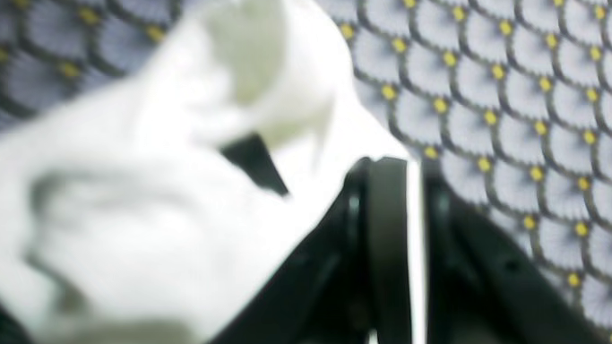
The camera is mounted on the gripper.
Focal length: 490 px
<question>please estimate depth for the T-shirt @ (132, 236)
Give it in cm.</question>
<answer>21</answer>
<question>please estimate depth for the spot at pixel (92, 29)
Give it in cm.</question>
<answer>25</answer>
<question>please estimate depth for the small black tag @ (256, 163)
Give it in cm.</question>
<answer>23</answer>
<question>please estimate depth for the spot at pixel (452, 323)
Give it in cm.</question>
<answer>9</answer>
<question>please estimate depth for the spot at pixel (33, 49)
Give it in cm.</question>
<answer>24</answer>
